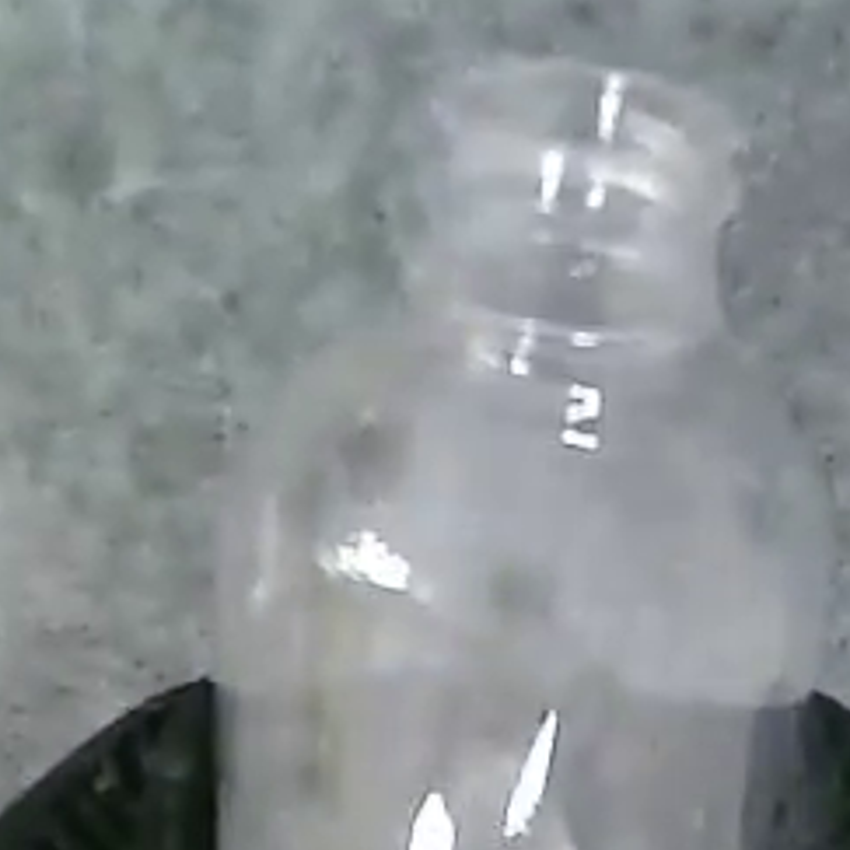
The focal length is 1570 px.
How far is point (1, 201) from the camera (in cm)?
12.8
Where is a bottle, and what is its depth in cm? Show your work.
Location: (522, 557)
Edge pixels: (220, 686), (800, 706)
Apparent size = √((800 - 220)² + (706 - 686)²) = 580 px
Real size ≈ 4.9 cm
Depth = focal length × real size / apparent size = 1570 × 4.9 / 580 = 13.3 cm
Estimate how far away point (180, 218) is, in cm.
12.9
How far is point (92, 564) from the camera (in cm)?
14.1
